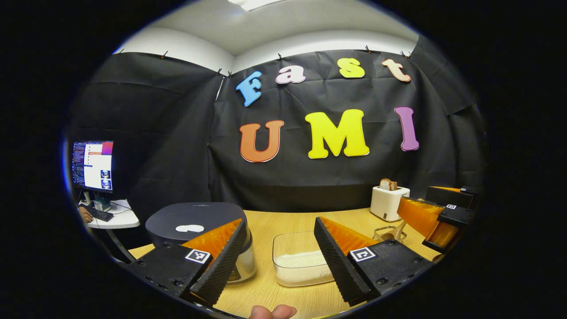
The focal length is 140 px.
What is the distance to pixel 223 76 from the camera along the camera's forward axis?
102.2 cm

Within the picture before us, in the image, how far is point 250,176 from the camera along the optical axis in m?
0.824

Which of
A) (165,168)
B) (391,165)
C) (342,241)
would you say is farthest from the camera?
(165,168)

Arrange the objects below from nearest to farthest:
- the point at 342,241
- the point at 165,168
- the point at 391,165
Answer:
the point at 342,241 < the point at 391,165 < the point at 165,168

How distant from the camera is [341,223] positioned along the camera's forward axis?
0.516m

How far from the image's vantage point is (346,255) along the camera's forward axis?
6.7 centimetres

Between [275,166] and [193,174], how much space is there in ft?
1.930

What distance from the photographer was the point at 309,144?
0.730 metres

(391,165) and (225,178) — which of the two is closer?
(391,165)

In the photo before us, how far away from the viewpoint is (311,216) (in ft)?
2.169

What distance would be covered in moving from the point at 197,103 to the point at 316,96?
2.837 feet

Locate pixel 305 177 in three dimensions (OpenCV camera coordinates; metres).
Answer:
(0.125, 0.098, 0.726)

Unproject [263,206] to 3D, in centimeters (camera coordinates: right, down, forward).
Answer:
(-11.3, 31.4, 80.7)

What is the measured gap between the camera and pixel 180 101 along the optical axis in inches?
28.87

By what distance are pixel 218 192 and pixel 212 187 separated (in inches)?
2.27

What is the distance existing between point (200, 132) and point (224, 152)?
277mm

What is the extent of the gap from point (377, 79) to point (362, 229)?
0.898 metres

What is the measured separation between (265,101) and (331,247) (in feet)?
3.136

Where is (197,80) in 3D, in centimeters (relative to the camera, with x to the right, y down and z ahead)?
(-68.0, -73.1, 81.0)

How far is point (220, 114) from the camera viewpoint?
962mm

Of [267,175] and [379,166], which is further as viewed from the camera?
[267,175]

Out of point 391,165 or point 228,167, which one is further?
point 228,167

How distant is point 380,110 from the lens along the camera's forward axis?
0.567 metres
